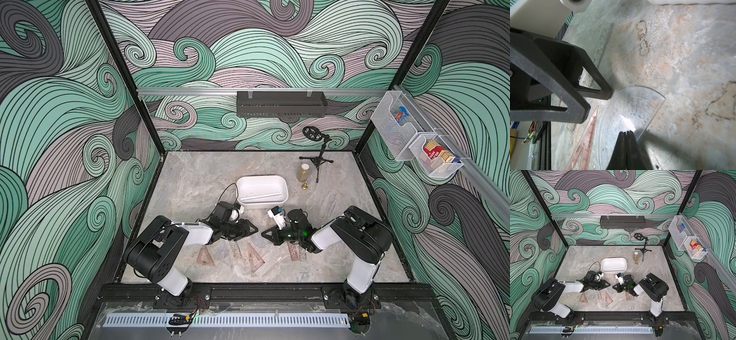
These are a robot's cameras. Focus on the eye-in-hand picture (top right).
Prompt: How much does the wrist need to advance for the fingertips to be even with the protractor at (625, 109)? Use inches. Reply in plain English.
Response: Measured along the approach axis, the fingertips are short of the protractor at (625, 109) by 0.9 inches.

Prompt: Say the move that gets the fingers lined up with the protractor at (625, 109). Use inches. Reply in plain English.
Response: Lining the jaws up with the protractor at (625, 109) requires a translation of 0.0 inches to the right and 0.4 inches up.

